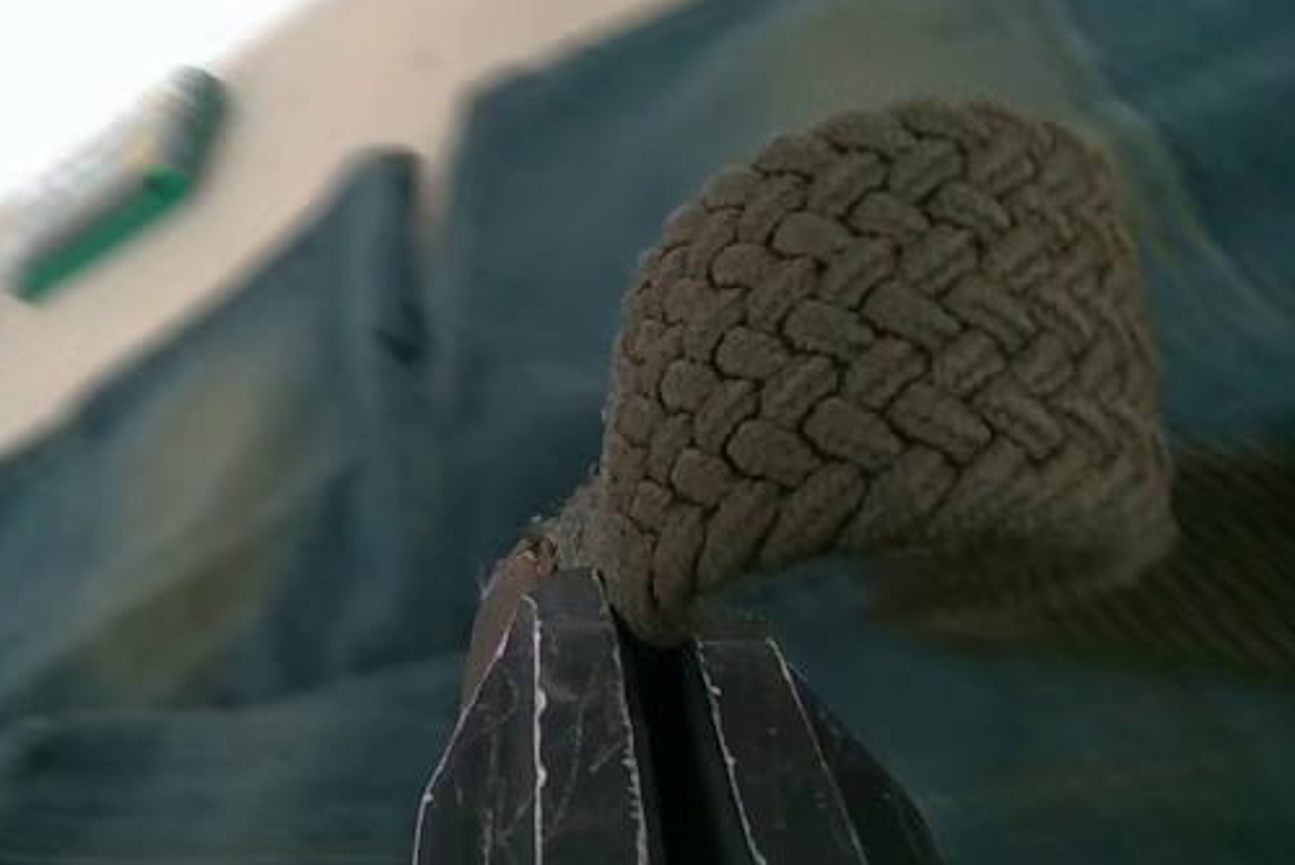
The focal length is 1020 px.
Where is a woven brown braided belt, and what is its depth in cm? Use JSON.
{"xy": [883, 351], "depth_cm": 6.9}
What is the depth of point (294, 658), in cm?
26.6
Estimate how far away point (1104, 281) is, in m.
0.073
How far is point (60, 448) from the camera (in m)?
0.443
